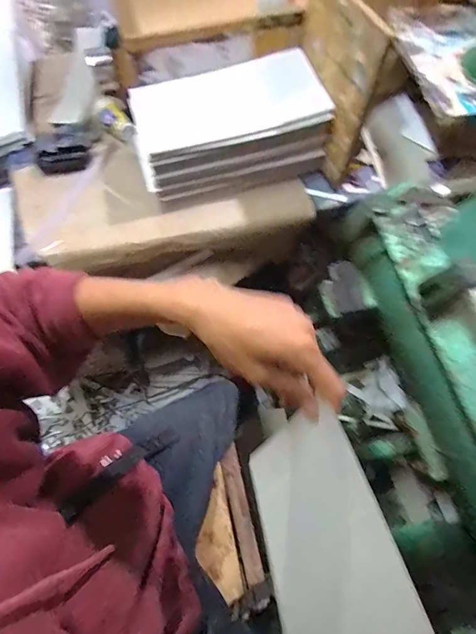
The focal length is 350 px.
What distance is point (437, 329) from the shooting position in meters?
0.498

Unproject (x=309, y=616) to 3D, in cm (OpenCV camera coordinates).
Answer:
(5.7, 24.1, 28.4)

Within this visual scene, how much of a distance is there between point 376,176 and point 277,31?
350mm

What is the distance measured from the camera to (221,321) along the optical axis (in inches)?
10.47

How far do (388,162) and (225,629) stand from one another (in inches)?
35.38

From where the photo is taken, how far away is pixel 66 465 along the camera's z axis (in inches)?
16.46

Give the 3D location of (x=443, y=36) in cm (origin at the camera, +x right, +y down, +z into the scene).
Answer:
(45.6, -62.2, 78.0)

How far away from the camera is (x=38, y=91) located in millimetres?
916

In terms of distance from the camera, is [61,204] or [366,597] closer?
[366,597]

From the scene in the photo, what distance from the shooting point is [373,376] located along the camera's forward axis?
90.0 centimetres

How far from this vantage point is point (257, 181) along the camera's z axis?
0.748 meters

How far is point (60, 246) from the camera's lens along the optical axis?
27.95 inches

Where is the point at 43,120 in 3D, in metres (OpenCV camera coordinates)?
(-0.481, -0.487, 0.871)

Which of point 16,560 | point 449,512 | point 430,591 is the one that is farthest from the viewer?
point 449,512

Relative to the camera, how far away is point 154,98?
0.714 m

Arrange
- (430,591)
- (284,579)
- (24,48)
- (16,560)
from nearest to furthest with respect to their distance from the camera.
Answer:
(16,560) < (284,579) < (430,591) < (24,48)

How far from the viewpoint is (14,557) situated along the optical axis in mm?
230

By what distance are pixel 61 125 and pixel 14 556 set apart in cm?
92.8

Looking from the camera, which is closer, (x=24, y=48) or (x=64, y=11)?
(x=24, y=48)

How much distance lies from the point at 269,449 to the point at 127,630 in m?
0.218

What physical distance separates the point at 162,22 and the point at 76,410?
3.690 feet

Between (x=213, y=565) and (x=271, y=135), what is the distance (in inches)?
29.74
